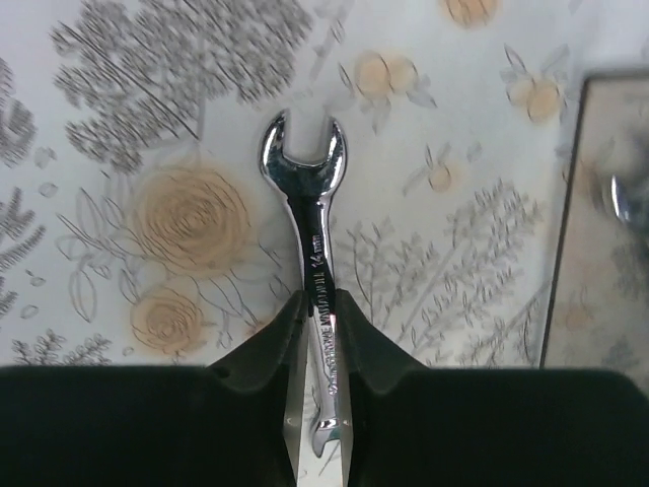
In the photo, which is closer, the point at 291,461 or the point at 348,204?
the point at 291,461

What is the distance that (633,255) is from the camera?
0.536 ft

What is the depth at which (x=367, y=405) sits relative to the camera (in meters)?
0.045

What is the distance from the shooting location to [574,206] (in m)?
0.152

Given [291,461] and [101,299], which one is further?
[101,299]

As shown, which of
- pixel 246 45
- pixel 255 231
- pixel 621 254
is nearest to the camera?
pixel 246 45

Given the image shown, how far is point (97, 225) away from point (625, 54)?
0.617ft

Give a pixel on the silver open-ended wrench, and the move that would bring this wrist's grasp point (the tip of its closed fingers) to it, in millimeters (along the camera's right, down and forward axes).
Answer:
(312, 249), offset (-3, -19, -6)

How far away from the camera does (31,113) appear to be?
4.72 inches

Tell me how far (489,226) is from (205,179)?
10.5cm

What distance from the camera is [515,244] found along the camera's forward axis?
155mm

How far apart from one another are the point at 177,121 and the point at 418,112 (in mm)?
78

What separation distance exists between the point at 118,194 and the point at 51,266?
1.44 inches

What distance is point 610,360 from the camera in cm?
18.3

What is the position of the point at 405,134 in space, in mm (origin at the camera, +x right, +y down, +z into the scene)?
(27, -39, 135)

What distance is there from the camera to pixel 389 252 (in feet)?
0.493

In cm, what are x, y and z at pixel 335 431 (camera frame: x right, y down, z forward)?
(0.5, 8.2, 17.8)

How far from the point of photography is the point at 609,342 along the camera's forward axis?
0.179m
